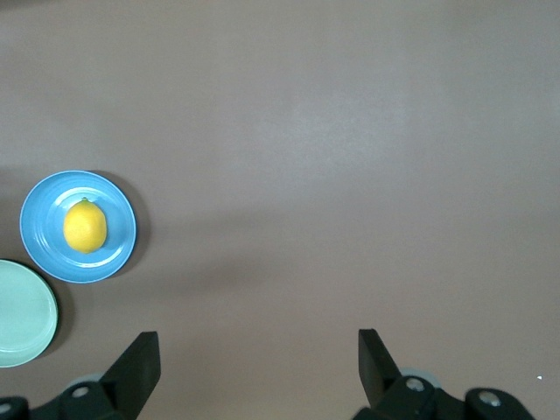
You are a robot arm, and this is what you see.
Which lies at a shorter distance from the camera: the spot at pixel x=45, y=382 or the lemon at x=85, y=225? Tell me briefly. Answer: The lemon at x=85, y=225 is closest.
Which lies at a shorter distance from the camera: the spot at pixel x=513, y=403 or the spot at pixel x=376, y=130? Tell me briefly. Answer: The spot at pixel x=513, y=403 is closest.
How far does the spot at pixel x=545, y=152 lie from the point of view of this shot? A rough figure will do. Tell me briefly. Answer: 602 mm, roughly.
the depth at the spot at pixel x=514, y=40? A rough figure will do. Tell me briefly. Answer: 580 mm, roughly.
